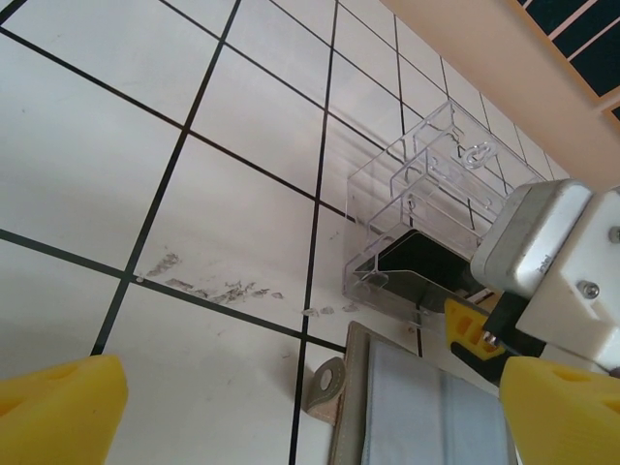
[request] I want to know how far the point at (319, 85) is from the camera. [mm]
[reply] ~339 mm
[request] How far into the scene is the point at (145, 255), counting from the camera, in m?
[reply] ~0.182 m
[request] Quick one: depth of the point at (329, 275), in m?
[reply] ~0.249 m
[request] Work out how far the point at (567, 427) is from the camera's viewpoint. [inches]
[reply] ~2.8 in
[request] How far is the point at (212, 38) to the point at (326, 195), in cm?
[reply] ~14.3 cm
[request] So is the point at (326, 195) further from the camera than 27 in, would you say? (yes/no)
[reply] no
